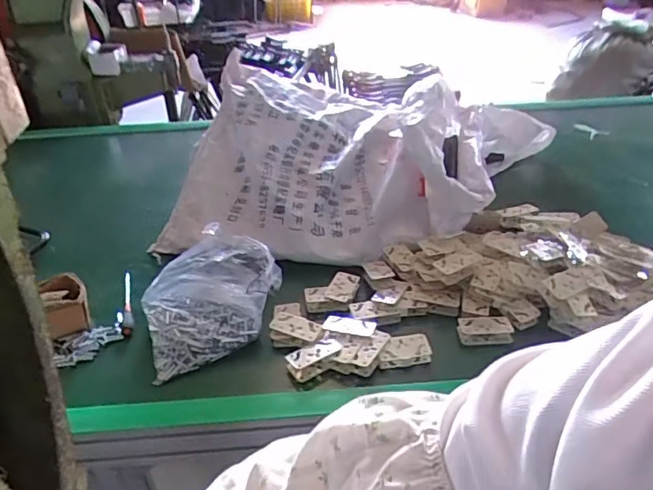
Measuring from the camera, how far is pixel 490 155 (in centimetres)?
128.1

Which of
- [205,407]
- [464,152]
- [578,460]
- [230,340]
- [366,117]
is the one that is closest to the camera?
[578,460]

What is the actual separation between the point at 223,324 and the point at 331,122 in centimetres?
59.8

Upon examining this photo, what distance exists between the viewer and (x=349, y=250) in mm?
991

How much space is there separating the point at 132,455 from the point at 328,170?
617 mm

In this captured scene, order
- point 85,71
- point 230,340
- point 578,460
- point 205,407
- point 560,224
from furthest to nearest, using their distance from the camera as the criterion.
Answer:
1. point 85,71
2. point 560,224
3. point 230,340
4. point 205,407
5. point 578,460

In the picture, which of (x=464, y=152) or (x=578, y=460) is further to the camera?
(x=464, y=152)

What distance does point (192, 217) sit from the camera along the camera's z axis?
106.7 cm

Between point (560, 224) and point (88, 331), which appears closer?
point (88, 331)

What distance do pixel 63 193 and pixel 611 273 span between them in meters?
1.267

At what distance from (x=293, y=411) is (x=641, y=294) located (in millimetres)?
609

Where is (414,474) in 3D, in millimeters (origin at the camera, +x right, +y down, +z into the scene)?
(47, 124, 288)

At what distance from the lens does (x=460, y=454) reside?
0.883ft

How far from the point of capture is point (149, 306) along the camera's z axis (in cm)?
87.5

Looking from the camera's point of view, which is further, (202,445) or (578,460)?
(202,445)

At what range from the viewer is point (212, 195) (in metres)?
1.049

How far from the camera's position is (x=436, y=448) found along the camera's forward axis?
289mm

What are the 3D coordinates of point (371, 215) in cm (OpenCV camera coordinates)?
(8.6, -5.6, 100.3)

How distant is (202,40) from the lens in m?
2.681

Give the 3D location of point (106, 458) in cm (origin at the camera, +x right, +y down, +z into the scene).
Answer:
(-30.3, 29.4, 73.2)

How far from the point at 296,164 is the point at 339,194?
111 millimetres

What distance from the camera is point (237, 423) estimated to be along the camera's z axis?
722 mm

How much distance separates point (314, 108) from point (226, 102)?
219 mm
